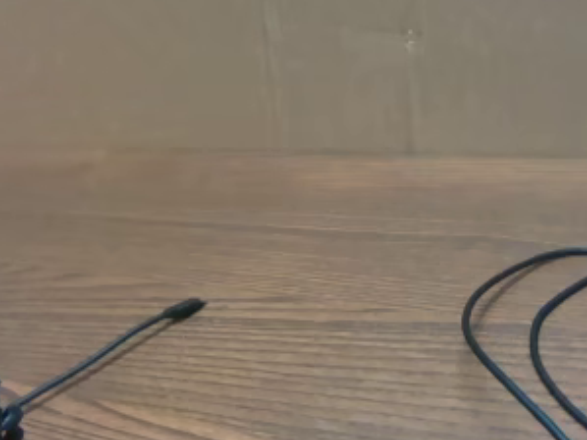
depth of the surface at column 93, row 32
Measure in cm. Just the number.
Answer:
73.1
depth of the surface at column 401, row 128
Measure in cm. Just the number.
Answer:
64.3
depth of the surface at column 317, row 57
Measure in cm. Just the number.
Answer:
64.3
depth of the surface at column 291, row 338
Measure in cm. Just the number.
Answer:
41.5
